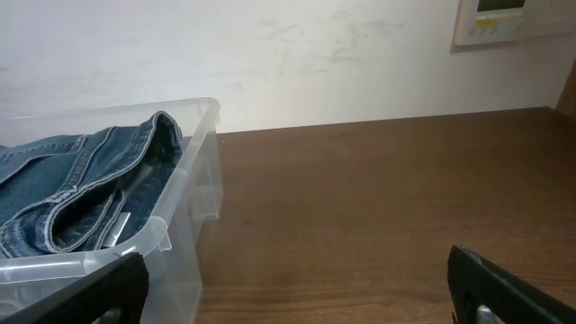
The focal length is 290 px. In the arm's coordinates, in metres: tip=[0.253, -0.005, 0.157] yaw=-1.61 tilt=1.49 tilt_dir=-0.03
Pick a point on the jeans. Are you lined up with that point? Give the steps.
Jeans: at (60, 201)
Spot straight below the gripper: below the image
Offset right in the image ≈ -0.154 m
Offset up in the image ≈ 0.088 m
Image right, in the arm's axes = (cos(yaw), sin(yaw)) = (cos(-1.61), sin(-1.61)) = (-0.039, -0.999)
Image up, in the arm's axes = (-sin(yaw), cos(yaw)) = (0.999, -0.039)
Move = offset right × image right + offset up × image up = -0.154 × (-0.039, -0.999) + 0.088 × (0.999, -0.039) = (0.094, 0.150) m
New position = tip + move = (0.253, -0.005) + (0.094, 0.150) = (0.347, 0.145) m
Distance to move = √(0.094² + 0.150²) = 0.177 m
Lined up (within 0.02 m)? 0.177 ≥ 0.02, so no
